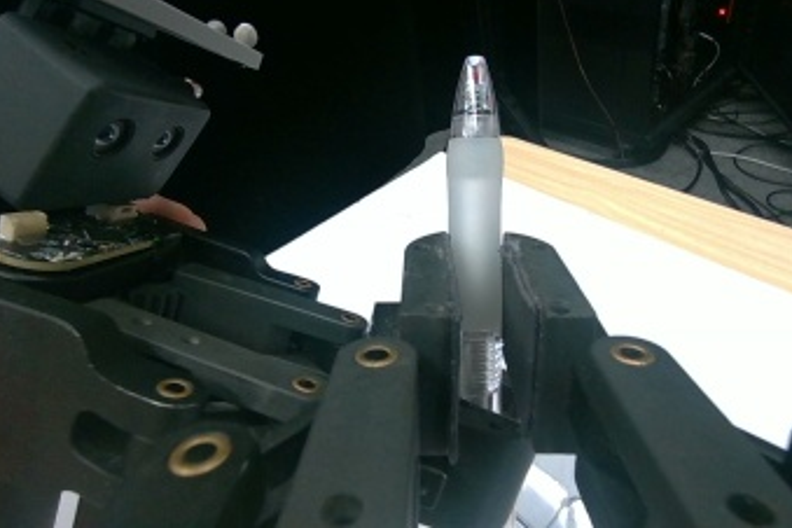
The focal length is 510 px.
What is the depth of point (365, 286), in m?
0.430
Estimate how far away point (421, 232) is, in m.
0.476
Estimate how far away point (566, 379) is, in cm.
9.6
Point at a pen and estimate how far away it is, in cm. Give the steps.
Position in the image: (475, 218)
Edge pixels: (449, 234), (501, 234)
Apparent size = 501 - 449 = 52 px
Actual size ≈ 1.3 cm
Depth = focal length × actual size / apparent size = 510 × 1.3 / 52 = 12.8 cm
